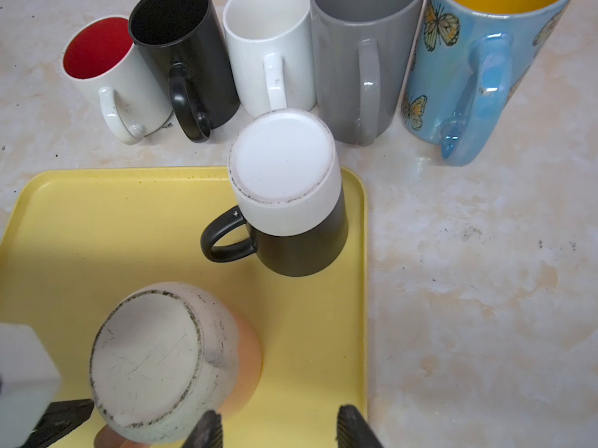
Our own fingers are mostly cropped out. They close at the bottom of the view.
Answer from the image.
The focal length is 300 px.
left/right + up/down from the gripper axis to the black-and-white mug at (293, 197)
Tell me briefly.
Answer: It's 1.1cm to the right and 3.7cm up.
